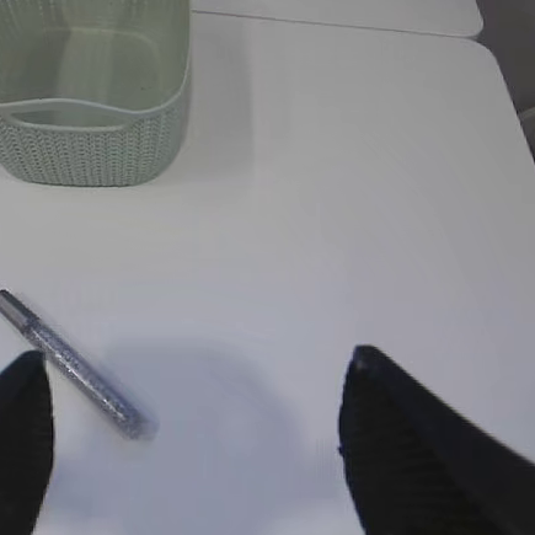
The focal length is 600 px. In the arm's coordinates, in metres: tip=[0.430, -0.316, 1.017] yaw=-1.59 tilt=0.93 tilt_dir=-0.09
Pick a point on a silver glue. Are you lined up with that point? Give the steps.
Silver glue: pixel (68, 363)
Spot straight below the gripper: (144, 500)
Offset right in the image ≈ -0.047 m
Offset up in the image ≈ 0.075 m
Image right, in the arm's axes = (cos(yaw), sin(yaw)) = (cos(-1.59), sin(-1.59)) = (-0.019, -1.000)
Image up, in the arm's axes = (-sin(yaw), cos(yaw)) = (1.000, -0.019)
Move = offset right × image right + offset up × image up = -0.047 × (-0.019, -1.000) + 0.075 × (1.000, -0.019) = (0.076, 0.046) m
Target = tip + move = (0.430, -0.316) + (0.076, 0.046) = (0.506, -0.270) m
Distance to move = √(0.076² + 0.046²) = 0.089 m
Lined up (within 0.02 m)? 0.089 ≥ 0.02, so no
